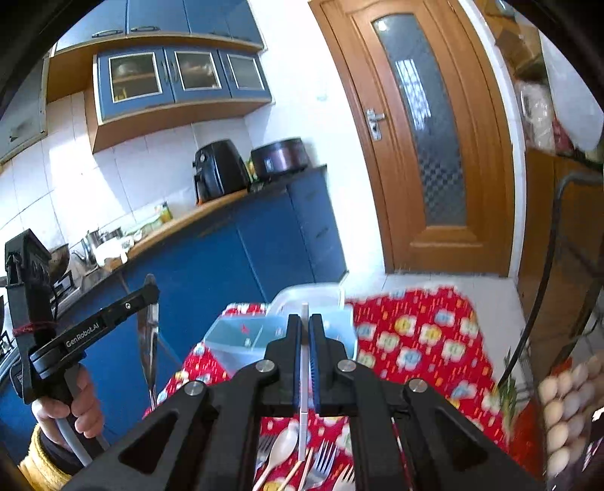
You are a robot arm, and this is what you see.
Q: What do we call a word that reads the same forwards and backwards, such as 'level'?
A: It is called a palindrome.
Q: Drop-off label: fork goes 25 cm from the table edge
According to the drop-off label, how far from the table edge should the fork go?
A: The fork should go 25 cm from the table edge.
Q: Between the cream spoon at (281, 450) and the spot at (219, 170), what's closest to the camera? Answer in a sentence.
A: Comparing how far the cream spoon at (281, 450) and the spot at (219, 170) are from the camera, the nearer is the cream spoon.
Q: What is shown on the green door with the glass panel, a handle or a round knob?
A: The door is actually brown wood rather than green, and it has a metal handle.
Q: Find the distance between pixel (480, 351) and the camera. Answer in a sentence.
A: Pixel (480, 351) lies at roughly 25.9 cm from the camera.
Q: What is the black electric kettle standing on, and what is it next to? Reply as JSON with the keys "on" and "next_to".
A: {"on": "countertop", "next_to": "dark rounded cooking appliance"}
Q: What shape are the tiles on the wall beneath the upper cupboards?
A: The wall tiles are rectangular.
